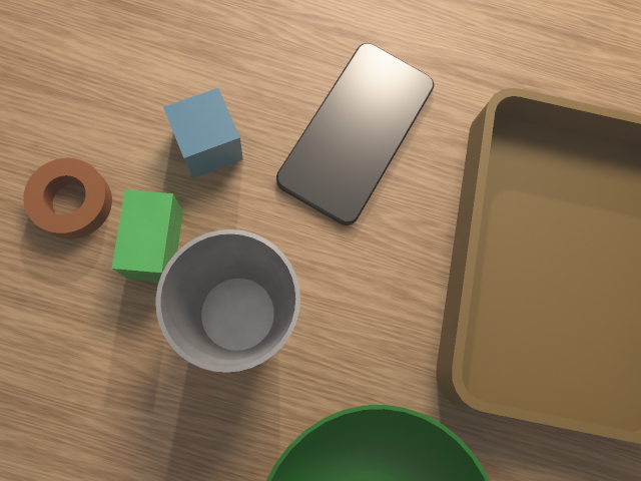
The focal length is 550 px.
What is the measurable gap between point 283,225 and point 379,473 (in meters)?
0.206

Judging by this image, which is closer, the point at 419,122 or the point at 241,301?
the point at 241,301

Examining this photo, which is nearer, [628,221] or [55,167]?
[55,167]

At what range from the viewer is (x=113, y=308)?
428 millimetres

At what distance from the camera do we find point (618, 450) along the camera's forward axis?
43.6 centimetres

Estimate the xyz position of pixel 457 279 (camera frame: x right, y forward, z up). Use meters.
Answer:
(0.108, 0.433, -0.031)

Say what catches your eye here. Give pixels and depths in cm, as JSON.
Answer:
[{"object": "phone", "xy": [355, 133], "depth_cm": 47.1}, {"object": "cube", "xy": [204, 132], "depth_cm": 42.0}, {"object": "block", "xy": [146, 234], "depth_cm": 39.7}]

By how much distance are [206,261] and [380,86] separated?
0.736ft

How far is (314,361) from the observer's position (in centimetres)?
43.2

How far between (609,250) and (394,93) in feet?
0.755

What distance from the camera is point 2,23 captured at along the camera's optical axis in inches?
18.76

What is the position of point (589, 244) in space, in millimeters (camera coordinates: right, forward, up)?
(232, 471, -3)

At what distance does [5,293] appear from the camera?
1.391 ft

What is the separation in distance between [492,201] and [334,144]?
0.477 feet

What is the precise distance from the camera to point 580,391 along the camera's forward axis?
17.36 inches

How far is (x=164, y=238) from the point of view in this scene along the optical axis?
1.304ft

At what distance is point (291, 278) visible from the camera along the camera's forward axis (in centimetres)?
35.0
